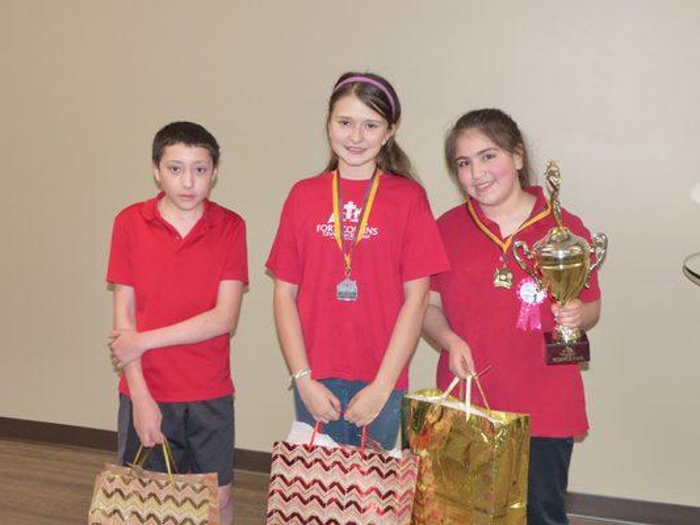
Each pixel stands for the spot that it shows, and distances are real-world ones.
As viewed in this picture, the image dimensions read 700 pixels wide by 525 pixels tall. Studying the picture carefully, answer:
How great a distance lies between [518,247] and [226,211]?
93cm

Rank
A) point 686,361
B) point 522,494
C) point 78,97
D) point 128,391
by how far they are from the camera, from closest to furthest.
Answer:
point 522,494
point 128,391
point 686,361
point 78,97

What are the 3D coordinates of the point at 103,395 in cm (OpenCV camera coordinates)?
(-114, 62, 394)

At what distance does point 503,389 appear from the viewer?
7.39 feet

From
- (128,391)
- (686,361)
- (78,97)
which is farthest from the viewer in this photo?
(78,97)

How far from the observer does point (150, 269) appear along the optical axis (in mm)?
2471

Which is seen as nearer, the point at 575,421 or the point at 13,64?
the point at 575,421

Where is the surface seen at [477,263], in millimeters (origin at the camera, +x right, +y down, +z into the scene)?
(339, 2, 2276)

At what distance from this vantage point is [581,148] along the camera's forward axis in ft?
10.5

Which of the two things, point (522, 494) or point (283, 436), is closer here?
point (522, 494)

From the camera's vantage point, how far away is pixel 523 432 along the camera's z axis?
6.54 ft

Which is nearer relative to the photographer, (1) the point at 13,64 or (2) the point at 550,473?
(2) the point at 550,473

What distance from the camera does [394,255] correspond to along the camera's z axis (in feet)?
7.39

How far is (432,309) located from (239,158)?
4.98 feet

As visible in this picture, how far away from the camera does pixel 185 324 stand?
8.09ft

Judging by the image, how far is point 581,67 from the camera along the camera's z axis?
3145mm

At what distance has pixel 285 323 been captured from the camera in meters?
2.27

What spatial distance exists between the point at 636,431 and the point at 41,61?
117 inches

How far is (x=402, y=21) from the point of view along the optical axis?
331 cm

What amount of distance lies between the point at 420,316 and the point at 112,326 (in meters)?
2.04

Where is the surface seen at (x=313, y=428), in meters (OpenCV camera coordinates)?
(-0.09, 0.42, 2.18)

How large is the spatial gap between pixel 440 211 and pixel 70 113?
67.5 inches

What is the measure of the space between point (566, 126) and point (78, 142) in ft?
6.93
